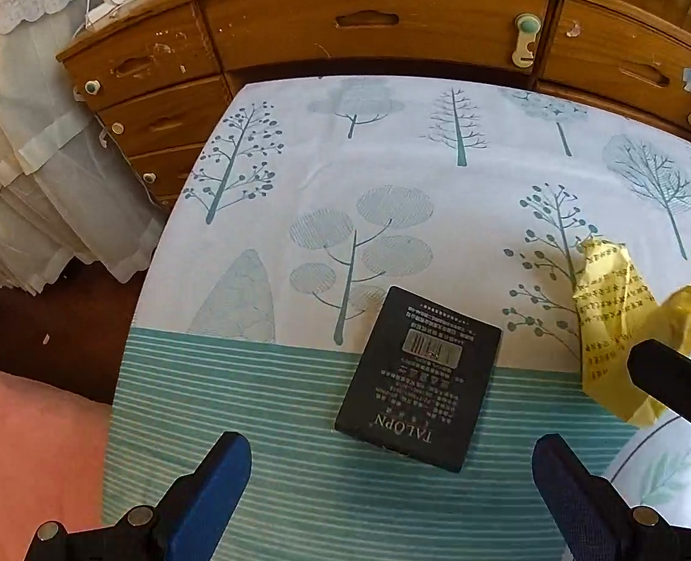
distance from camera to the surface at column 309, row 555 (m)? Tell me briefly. It's roughly 0.139 m from the lens.
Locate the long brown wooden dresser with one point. column 374, row 26
